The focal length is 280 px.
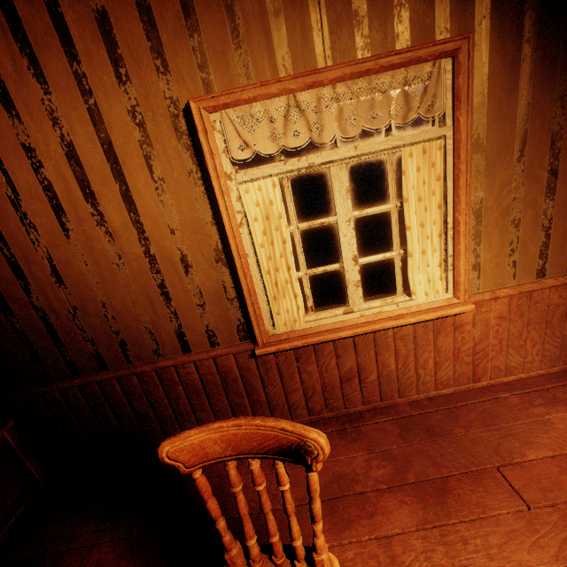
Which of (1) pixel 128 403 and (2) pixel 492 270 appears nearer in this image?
(2) pixel 492 270

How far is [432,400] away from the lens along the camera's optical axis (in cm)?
236

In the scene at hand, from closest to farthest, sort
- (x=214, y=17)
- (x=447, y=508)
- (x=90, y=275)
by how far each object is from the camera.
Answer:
(x=214, y=17), (x=447, y=508), (x=90, y=275)

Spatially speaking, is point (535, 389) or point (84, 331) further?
point (535, 389)

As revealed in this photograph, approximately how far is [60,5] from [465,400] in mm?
3631

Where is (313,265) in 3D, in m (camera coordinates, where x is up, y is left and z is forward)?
(0.62, -1.01, 9.60)

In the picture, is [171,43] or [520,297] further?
[520,297]

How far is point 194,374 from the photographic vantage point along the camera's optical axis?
2209 mm

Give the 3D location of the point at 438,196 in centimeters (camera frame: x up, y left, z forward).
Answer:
(56, -99, 182)

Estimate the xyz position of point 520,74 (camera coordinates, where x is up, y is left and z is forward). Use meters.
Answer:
(1.22, -1.39, 1.66)

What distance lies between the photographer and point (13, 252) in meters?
1.86

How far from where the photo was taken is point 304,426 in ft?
3.00

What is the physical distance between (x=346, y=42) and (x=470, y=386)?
8.67ft

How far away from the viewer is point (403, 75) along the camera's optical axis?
1579 mm

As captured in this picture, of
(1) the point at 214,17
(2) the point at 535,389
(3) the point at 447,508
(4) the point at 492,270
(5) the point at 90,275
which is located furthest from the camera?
(2) the point at 535,389

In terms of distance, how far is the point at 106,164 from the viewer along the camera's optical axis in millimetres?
1714

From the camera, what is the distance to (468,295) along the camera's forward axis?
2.12 meters

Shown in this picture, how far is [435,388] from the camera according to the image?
2371 millimetres

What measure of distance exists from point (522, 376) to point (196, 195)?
9.65 feet

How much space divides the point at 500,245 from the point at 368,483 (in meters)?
1.87

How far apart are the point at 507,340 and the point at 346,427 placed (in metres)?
1.45

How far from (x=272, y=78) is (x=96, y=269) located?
1.65m

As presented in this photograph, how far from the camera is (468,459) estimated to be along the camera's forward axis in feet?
6.15
